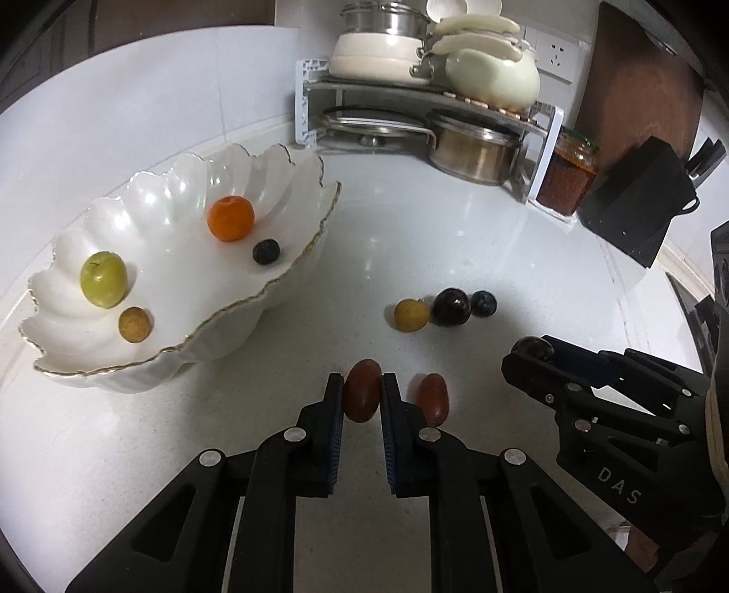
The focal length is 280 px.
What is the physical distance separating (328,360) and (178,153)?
356mm

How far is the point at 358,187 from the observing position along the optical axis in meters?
0.336

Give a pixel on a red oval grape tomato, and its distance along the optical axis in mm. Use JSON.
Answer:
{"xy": [362, 390], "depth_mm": 113}

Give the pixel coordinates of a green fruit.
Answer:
(104, 278)

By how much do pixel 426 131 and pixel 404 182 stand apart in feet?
0.344

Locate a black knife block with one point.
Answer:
(638, 200)

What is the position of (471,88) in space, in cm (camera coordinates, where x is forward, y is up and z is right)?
(29.9, 33.1, 16.5)

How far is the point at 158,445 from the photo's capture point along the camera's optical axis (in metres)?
0.121

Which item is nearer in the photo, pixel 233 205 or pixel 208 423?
pixel 208 423

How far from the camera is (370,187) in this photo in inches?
13.31

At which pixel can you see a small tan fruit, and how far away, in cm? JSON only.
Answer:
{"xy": [134, 324], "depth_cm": 14.7}

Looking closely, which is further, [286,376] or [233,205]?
[233,205]

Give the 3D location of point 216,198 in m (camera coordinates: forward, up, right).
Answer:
(0.259, 0.122, -0.158)

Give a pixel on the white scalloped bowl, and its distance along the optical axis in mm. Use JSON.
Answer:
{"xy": [283, 278], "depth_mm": 133}

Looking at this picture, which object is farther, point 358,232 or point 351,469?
point 358,232

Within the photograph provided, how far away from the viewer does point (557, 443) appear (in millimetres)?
137

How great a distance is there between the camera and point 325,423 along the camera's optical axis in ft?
0.271

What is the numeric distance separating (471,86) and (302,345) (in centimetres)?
42.5

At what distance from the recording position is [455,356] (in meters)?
0.180

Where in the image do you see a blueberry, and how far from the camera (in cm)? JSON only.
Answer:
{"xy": [266, 251], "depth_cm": 20.9}

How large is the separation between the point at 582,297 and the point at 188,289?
382 millimetres

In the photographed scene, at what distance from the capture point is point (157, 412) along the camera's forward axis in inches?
5.28

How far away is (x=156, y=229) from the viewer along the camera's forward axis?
0.776ft
